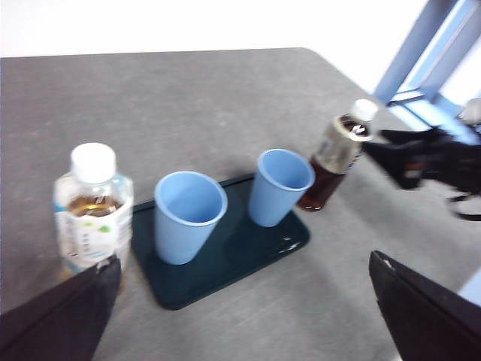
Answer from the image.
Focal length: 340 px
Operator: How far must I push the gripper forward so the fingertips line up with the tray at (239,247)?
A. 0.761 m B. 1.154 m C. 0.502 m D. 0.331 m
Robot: D
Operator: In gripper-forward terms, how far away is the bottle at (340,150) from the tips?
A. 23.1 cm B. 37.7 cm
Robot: B
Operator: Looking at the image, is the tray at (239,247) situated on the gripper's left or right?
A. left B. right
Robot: A
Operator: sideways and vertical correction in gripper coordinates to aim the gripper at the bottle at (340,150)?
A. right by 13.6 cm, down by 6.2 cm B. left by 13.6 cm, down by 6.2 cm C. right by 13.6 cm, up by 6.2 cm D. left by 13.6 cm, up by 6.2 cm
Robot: A
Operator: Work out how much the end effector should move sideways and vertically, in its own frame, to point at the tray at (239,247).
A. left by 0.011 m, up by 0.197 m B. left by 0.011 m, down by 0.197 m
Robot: B
